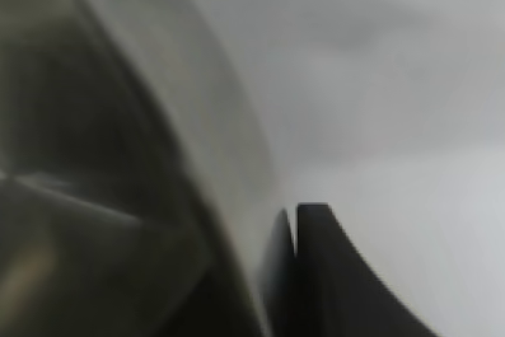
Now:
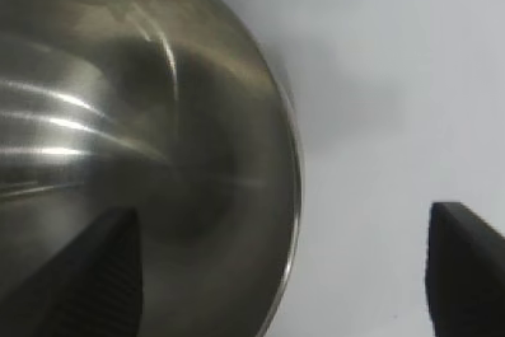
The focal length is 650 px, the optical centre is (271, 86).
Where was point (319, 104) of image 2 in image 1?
[430, 37]
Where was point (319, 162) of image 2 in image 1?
[427, 167]
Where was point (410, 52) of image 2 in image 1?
out of view
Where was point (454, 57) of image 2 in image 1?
out of view
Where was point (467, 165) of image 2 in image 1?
out of view
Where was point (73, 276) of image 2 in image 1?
on the gripper
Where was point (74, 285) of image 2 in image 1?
on the gripper
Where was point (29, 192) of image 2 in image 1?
out of view
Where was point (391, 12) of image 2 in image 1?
out of view
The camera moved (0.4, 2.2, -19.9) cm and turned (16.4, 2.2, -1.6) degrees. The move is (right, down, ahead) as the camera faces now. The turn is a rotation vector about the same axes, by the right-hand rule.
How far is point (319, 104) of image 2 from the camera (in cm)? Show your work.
Match in image 1: (430, 37)
Lens distortion: small
Without the rotation = (430, 37) rotated by (-16.4, -2.2, 1.6) degrees = (405, 229)
Disparity in y = 229 - 104 = 125 px
Pixels from centre = 229 - 86 = 143 px
Depth = (focal length * move down - pixels from centre * move ahead) / disparity = (650 * 2.2 - 143 * (-19.9)) / 125 = (1430 - (-2845.7)) / 125 = 4275.7 / 125 = 34.2 cm
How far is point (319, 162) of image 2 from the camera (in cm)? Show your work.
Match in image 1: (427, 167)
Lens distortion: small
Without the rotation = (427, 167) rotated by (-16.4, -2.2, 1.6) degrees = (407, 371)
Disparity in y = 371 - 162 = 209 px
Pixels from centre = 371 - 86 = 285 px
Depth = (focal length * move down - pixels from centre * move ahead) / disparity = (650 * 2.2 - 285 * (-19.9)) / 209 = (1430 - (-5671.5)) / 209 = 7101.5 / 209 = 34.0 cm
